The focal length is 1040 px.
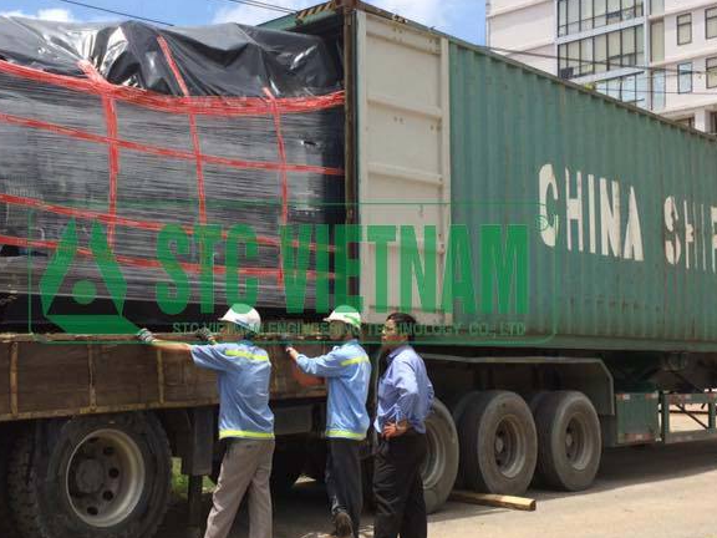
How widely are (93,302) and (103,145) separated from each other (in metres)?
0.95

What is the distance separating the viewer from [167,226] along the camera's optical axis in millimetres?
6406

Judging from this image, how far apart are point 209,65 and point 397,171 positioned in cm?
181

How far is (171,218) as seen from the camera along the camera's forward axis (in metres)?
6.44

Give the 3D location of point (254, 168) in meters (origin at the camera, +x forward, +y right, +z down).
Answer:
(7.04, -0.71, -0.68)

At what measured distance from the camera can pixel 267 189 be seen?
710cm

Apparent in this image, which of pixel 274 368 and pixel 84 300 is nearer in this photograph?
pixel 84 300

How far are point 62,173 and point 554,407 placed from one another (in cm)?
568

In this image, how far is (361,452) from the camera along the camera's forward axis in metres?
7.88

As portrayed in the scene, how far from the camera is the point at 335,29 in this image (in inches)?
320

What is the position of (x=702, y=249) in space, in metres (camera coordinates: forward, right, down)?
(12.26, 3.94, -0.22)

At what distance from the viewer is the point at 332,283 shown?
25.2 ft

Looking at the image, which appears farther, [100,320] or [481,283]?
[481,283]

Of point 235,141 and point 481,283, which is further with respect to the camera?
point 481,283

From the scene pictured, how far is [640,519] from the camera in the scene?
27.6 ft

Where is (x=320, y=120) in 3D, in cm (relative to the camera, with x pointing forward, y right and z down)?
(776, -29, -111)

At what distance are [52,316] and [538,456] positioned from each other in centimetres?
540

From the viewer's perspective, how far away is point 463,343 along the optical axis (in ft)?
28.8

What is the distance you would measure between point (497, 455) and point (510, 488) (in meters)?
0.32

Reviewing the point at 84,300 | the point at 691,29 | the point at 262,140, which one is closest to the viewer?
the point at 84,300

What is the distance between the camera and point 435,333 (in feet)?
27.9

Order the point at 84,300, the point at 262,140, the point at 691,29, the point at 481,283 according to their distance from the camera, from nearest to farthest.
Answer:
the point at 84,300 → the point at 262,140 → the point at 481,283 → the point at 691,29

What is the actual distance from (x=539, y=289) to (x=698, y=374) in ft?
16.4
